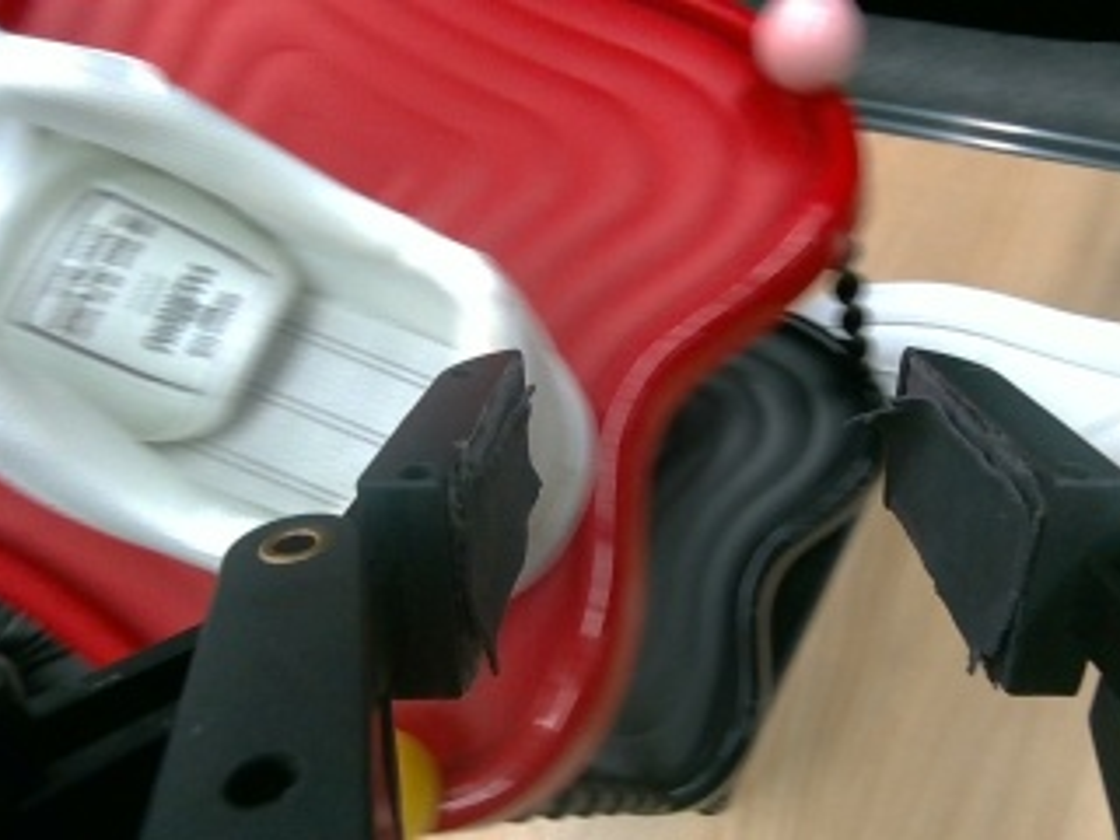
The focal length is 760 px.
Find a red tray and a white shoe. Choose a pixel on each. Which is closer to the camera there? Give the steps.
Red tray: at (579, 131), depth ≈ 25.3 cm
White shoe: at (197, 323), depth ≈ 17.0 cm
Compare the depths: 17.0 < 25.3
Answer: white shoe
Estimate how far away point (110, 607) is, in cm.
19.9
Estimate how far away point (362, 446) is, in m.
0.192
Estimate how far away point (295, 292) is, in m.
0.187
